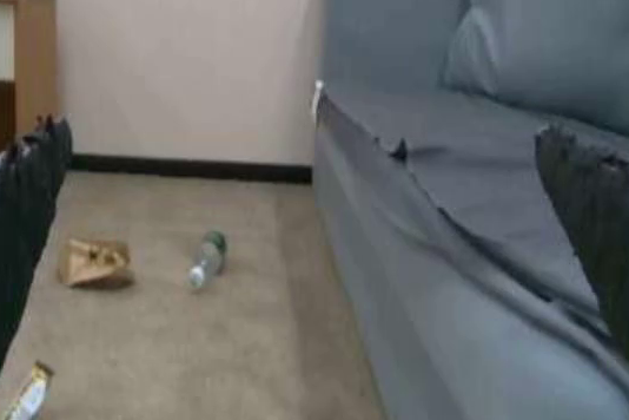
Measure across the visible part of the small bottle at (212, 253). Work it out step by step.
Actual span ≈ 13.8 cm
Endpoints: (198, 289), (221, 233)
Apparent span = √((221 - 198)² + (289 - 233)²) = 61 px
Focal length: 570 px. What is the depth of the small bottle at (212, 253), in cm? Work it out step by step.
Distance from the camera = focal length · actual span / apparent span = 570 · 13.8 / 61 = 129.0 cm
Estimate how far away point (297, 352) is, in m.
1.065
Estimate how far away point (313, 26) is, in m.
1.856
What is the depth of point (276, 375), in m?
0.995
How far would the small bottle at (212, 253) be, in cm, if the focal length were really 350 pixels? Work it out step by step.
Distance from the camera = focal length · actual span / apparent span = 350 · 13.8 / 61 = 79.2 cm
